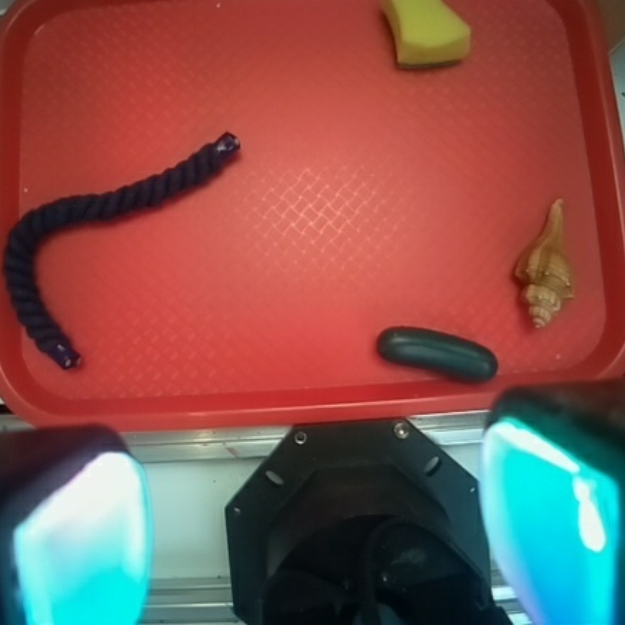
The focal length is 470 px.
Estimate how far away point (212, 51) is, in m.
0.296
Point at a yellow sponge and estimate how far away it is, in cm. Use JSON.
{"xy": [425, 22], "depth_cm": 28.4}
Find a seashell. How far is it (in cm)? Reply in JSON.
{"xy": [543, 267], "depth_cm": 27.7}
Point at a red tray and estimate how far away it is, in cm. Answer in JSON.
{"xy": [314, 391], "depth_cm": 27.7}
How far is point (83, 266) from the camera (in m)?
0.283
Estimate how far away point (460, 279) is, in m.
0.288
